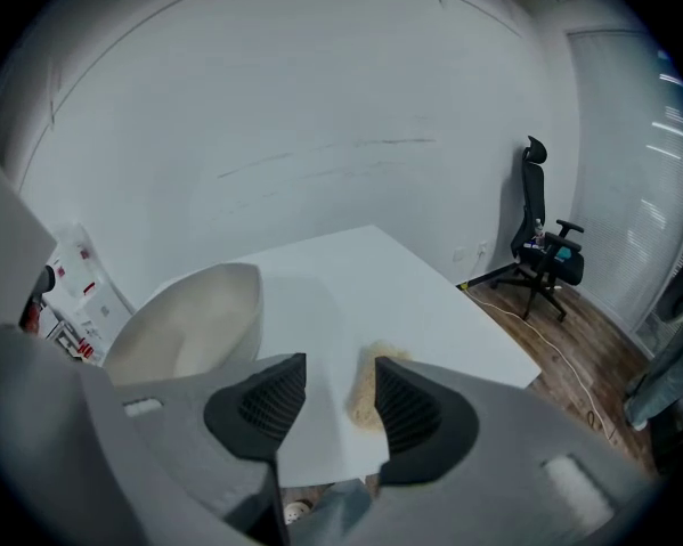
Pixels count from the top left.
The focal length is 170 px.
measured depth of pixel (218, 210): 25.5 in.
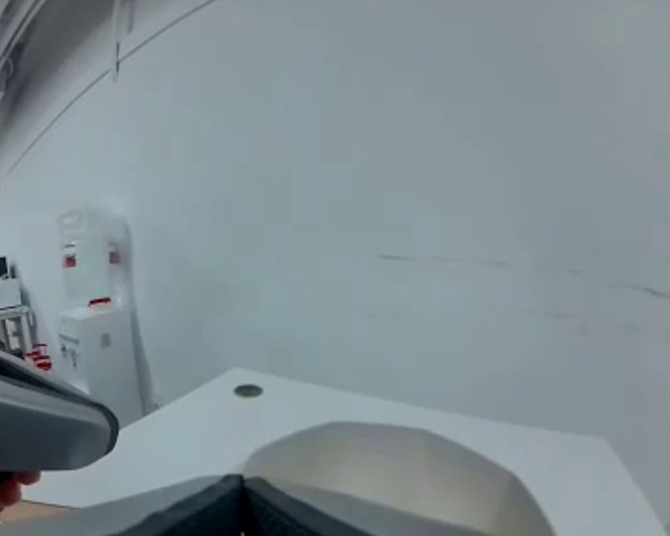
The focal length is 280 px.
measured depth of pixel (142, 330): 41.3 in.
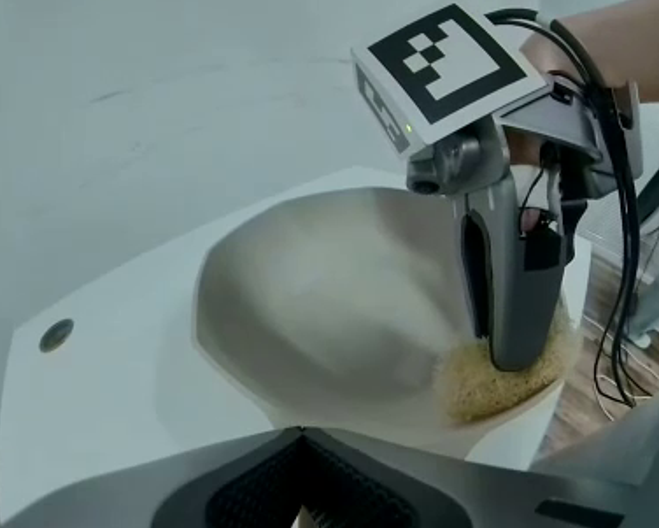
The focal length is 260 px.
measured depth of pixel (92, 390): 8.2 in.
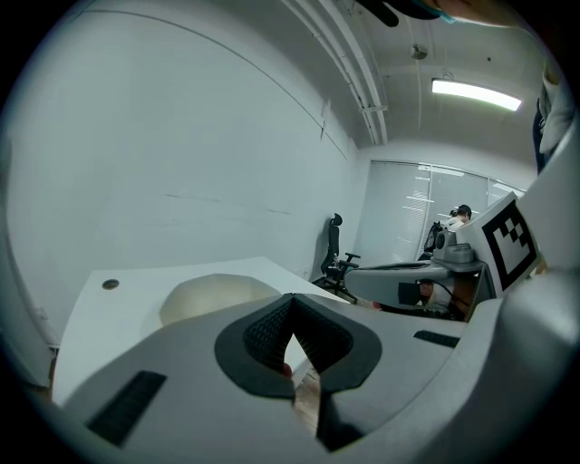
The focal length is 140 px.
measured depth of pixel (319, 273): 87.7 in.
